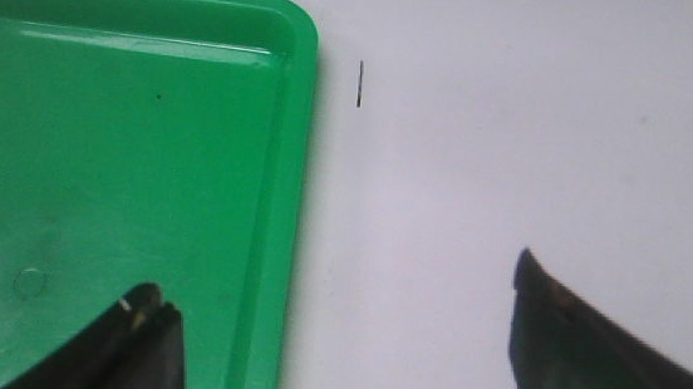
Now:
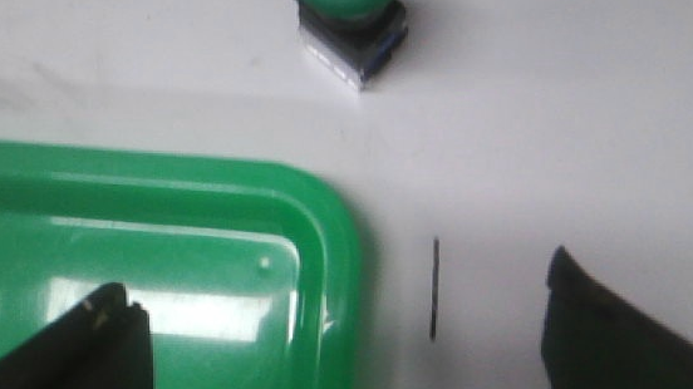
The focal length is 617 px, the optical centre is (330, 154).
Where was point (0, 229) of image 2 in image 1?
[86, 38]
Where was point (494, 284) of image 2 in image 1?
[396, 85]
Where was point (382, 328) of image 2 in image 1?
[328, 102]
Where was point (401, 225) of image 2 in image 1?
[341, 54]
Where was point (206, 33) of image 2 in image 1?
out of view
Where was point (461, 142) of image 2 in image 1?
[377, 18]
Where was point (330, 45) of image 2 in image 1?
out of view
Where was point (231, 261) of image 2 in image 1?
[235, 63]
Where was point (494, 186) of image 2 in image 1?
[396, 40]
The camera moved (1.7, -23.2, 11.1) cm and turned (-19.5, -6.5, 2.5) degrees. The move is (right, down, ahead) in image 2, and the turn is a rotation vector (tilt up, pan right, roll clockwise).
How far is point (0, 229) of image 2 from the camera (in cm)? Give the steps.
Same point in image 1: (86, 38)
Lens distortion: small
Corrected for the turn = (86, 38) rotated by (19.5, 6.5, -2.5) degrees = (129, -183)
Disparity in y = -183 - 229 = -412 px
Pixels from centre = -183 - 154 = -337 px
Depth = (focal length * move down - pixels from centre * move ahead) / disparity = (617 * (-23.2) - (-337) * 11.1) / (-412) = (-14314.4 - (-3740.7)) / (-412) = -10573.7 / (-412) = 25.7 cm
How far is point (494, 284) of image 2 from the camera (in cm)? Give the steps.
Same point in image 1: (396, 85)
Lens distortion: small
Corrected for the turn = (396, 85) rotated by (19.5, 6.5, -2.5) degrees = (471, -154)
Disparity in y = -154 - 284 = -438 px
Pixels from centre = -154 - 154 = -308 px
Depth = (focal length * move down - pixels from centre * move ahead) / disparity = (617 * (-23.2) - (-308) * 11.1) / (-438) = (-14314.4 - (-3418.8)) / (-438) = -10895.6 / (-438) = 24.9 cm
